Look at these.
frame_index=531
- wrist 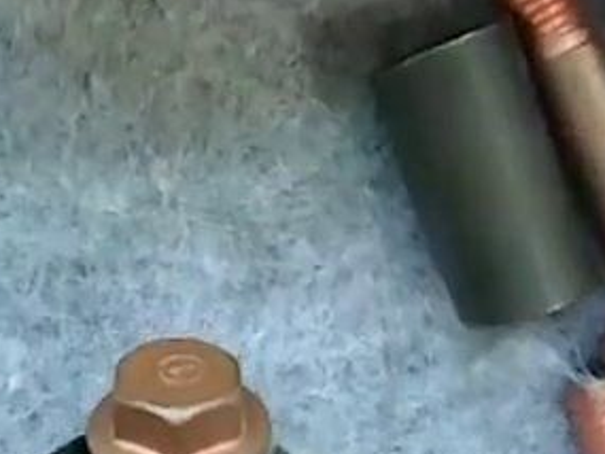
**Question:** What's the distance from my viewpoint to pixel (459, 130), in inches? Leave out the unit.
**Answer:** 4.4

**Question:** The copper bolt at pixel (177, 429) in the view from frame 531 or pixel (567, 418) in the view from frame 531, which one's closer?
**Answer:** copper bolt at pixel (177, 429) in the view from frame 531

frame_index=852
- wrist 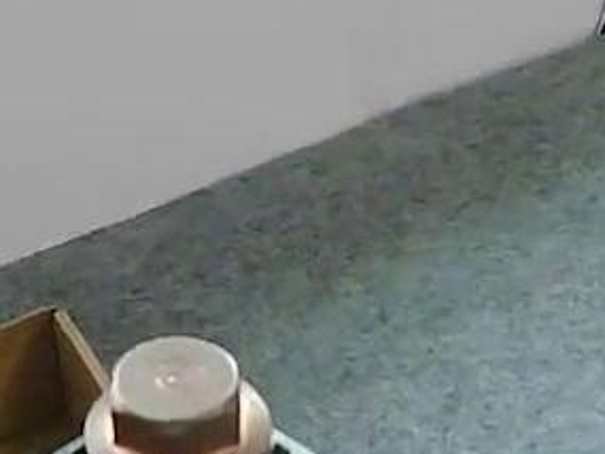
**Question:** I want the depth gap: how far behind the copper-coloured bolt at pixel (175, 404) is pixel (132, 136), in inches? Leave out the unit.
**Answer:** 15.8

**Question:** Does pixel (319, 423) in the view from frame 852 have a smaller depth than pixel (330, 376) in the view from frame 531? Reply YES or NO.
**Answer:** NO.

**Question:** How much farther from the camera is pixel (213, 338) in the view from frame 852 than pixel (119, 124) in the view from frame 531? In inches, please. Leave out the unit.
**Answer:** 13.9

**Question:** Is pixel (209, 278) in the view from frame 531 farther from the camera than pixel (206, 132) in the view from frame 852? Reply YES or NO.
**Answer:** NO.

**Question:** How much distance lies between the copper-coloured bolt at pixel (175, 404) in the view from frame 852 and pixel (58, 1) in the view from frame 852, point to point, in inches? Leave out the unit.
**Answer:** 14.3

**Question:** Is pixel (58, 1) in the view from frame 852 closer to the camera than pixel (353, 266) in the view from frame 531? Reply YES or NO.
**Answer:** NO.

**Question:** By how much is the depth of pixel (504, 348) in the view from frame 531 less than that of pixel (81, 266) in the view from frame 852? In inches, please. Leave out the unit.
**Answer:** 15.3

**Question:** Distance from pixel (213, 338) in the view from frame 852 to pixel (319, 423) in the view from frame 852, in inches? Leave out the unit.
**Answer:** 2.9

